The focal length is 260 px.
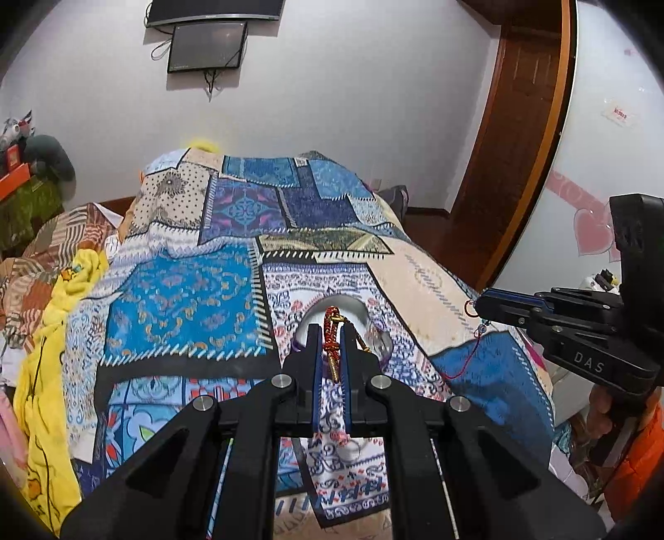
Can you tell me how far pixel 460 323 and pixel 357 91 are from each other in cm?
153.3

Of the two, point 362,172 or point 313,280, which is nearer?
point 313,280

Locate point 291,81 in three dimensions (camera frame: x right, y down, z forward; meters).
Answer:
(-0.234, -1.055, 1.153)

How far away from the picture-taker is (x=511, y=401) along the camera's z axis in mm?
217

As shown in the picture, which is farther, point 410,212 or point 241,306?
point 410,212

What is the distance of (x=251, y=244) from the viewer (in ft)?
1.37

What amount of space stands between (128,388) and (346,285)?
308 millimetres

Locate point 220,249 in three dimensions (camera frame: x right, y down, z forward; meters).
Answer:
(-0.203, -0.034, 0.433)

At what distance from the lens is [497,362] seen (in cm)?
26.5

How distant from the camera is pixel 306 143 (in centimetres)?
144.7

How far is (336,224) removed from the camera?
2.106ft

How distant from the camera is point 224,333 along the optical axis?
0.26 meters

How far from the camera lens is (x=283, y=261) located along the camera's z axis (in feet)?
1.21

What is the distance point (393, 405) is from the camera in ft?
0.22

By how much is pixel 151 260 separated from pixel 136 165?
1.24 metres

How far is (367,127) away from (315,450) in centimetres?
173.2

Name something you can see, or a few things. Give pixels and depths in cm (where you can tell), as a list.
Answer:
- wooden door (498,165): 158.0 cm
- red braided bracelet (330,339)
- string (466,361)

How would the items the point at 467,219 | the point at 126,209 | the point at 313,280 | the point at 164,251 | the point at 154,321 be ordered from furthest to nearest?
the point at 467,219 → the point at 126,209 → the point at 164,251 → the point at 313,280 → the point at 154,321
